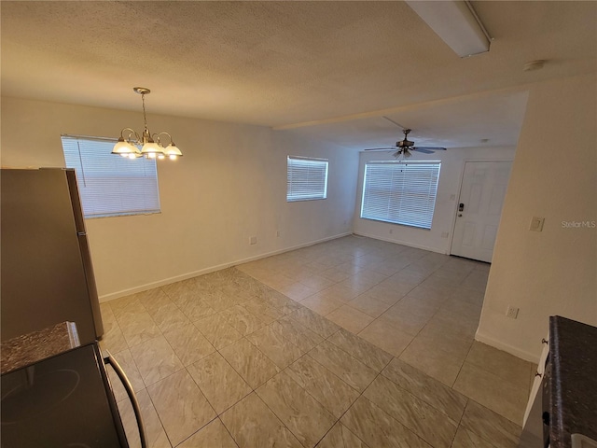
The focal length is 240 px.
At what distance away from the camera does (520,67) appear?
1.58 m

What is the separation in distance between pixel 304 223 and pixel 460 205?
314 cm

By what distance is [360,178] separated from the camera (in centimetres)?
627

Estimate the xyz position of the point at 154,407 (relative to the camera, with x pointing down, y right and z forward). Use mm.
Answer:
(1283, -1009, 1686)

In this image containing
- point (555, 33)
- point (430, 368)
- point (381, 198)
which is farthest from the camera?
point (381, 198)

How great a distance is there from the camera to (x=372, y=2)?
1.01 metres

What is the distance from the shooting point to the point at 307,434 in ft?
4.99

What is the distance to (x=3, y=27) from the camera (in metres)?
1.16

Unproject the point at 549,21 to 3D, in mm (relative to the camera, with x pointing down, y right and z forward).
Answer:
(-931, 1158, 1109)

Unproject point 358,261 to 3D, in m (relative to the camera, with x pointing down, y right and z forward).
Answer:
(0.71, 1.13, 4.52)

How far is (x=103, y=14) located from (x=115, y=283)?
9.52 feet

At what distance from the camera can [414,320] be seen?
2.72 metres

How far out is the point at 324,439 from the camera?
1495 millimetres

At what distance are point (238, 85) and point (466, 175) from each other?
15.2 ft

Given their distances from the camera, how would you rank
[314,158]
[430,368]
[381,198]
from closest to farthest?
[430,368], [314,158], [381,198]

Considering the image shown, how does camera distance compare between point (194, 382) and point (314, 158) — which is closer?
point (194, 382)

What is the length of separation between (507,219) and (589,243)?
0.50 m

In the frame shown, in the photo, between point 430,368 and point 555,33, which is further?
point 430,368

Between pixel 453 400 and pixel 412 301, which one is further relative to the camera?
pixel 412 301

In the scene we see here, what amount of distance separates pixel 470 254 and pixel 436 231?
756 millimetres

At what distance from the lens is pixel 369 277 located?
381 cm

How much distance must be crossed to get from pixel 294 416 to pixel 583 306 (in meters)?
2.37

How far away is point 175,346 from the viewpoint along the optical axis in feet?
7.36
